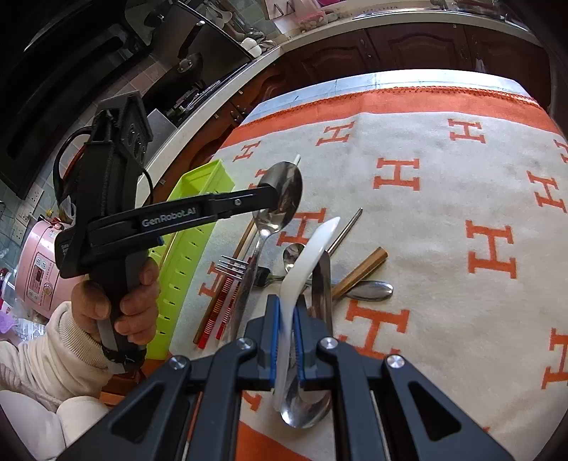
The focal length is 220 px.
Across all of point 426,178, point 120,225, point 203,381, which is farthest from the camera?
point 426,178

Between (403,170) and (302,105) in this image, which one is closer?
(403,170)

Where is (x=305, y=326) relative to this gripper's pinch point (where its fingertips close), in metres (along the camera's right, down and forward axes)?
(0.008, 0.000, -0.038)

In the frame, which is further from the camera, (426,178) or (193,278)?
(193,278)

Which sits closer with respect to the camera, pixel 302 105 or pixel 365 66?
pixel 302 105

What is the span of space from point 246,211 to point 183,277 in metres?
0.15

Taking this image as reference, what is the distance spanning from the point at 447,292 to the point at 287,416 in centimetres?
13.4

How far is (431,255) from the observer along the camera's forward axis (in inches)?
5.25

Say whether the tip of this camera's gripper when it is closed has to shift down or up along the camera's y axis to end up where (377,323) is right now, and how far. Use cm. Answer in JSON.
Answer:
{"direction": "down", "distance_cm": 1.8}

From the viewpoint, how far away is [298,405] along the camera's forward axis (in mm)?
109

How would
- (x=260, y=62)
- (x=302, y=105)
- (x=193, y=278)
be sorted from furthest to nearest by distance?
(x=260, y=62), (x=302, y=105), (x=193, y=278)

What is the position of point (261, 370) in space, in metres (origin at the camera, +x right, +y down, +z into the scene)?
(-0.009, 0.045, 0.069)

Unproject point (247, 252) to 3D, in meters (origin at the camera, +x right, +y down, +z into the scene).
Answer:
(-0.040, 0.009, 0.231)

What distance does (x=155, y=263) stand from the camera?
5.85 inches

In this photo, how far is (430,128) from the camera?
18.3 cm

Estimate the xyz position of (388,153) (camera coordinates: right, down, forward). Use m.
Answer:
(0.111, -0.098, 0.199)

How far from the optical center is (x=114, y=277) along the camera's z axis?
0.368 ft

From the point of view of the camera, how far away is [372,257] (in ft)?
0.49

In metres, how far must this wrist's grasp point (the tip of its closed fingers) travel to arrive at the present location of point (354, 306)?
0.05

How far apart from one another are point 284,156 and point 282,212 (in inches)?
5.60

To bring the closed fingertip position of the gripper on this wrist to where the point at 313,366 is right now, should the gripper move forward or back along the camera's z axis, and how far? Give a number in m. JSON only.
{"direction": "back", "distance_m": 0.058}

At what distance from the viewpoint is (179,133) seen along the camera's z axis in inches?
16.52

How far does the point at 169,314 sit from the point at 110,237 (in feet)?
0.57

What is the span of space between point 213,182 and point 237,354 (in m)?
0.26

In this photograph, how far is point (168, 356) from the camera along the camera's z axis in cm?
22.0

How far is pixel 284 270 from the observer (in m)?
0.20

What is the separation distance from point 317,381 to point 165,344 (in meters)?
0.24
